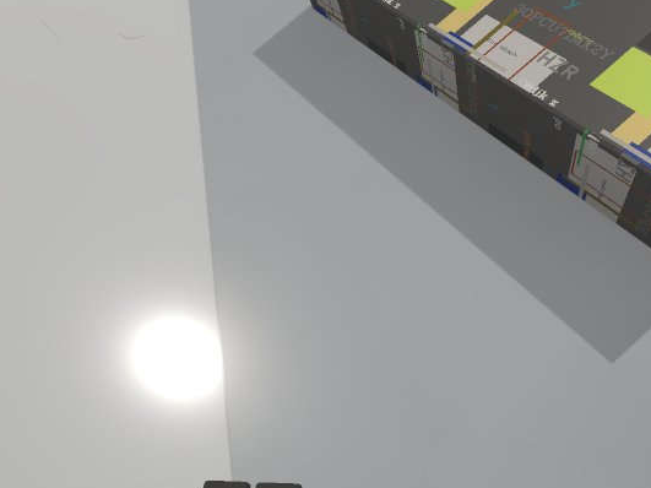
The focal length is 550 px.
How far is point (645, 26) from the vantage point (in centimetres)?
14.1

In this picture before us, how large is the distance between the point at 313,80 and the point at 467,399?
0.126 metres

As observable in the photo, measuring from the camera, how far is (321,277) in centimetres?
17.0

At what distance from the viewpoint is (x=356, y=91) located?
0.648 feet

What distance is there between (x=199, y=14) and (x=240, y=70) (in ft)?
0.148

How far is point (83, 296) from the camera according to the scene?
0.194 m

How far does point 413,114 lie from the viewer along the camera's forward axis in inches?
7.33

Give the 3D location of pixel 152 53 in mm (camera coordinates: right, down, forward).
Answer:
(-76, -84, 241)

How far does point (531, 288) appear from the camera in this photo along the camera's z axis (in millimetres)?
151

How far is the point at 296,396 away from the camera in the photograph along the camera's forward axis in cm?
15.6

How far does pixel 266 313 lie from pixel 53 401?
0.078 m

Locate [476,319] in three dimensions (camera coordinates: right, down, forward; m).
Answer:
(0.041, 0.021, 0.152)

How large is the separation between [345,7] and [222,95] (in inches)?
2.27

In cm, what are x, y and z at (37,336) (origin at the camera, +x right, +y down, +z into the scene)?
(-10.2, 3.3, 19.2)

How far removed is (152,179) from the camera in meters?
0.209

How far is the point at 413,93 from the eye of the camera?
0.190m
